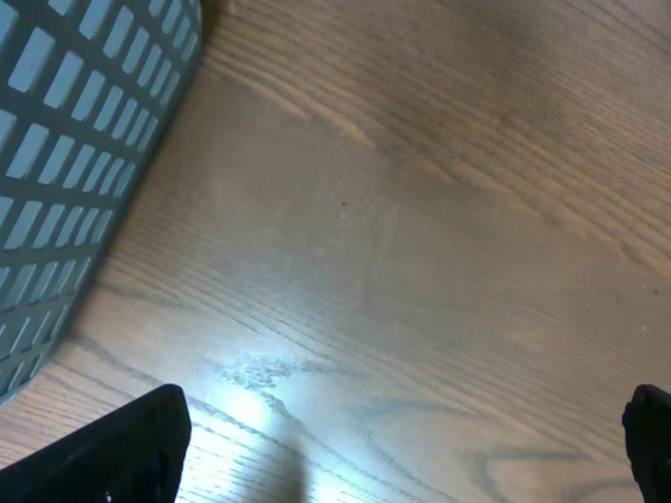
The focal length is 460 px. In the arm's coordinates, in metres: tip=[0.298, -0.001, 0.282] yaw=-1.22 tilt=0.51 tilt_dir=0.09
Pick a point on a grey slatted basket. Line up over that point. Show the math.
Grey slatted basket: at (74, 69)
Where the gripper would land: (351, 303)
Gap right in the picture ~ -0.139 m
Gap up in the picture ~ 0.123 m
Picture right, in the arm's axes = (cos(yaw), sin(yaw)) = (cos(-1.22), sin(-1.22)) = (0.344, -0.939)
Picture up, in the arm's axes = (-sin(yaw), cos(yaw)) = (0.939, 0.344)
Move = gap right * picture right + gap up * picture up = -0.139 * (0.344, -0.939) + 0.123 * (0.939, 0.344) = (0.068, 0.173) m
New position = tip + move = (0.298, -0.001) + (0.068, 0.173) = (0.366, 0.172) m
Length of the move = sqrt(0.068**2 + 0.173**2) = 0.186 m
Lined up already (within 0.02 m)? 0.186 >= 0.02, so no
